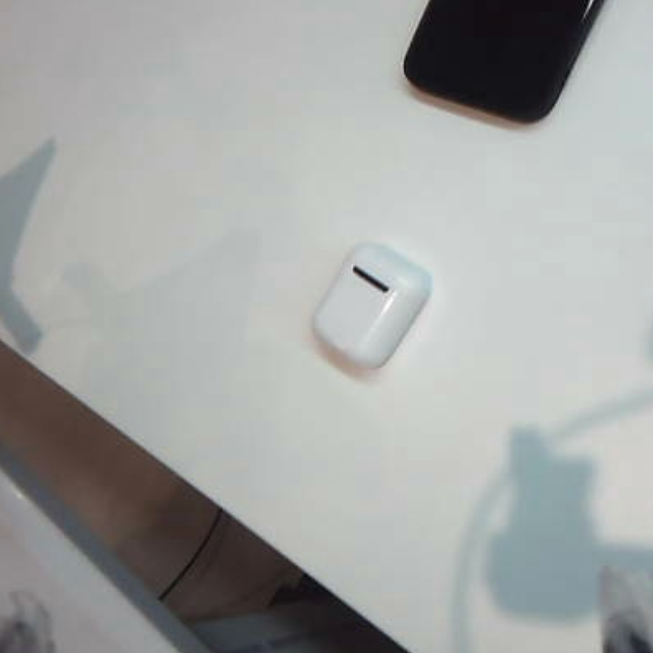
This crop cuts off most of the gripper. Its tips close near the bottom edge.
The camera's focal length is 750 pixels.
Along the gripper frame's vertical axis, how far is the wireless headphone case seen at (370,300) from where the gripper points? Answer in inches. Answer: down: 3.3 inches
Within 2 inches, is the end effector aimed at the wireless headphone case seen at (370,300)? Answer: no
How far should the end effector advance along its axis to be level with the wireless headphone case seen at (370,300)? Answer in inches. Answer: 9.6 inches
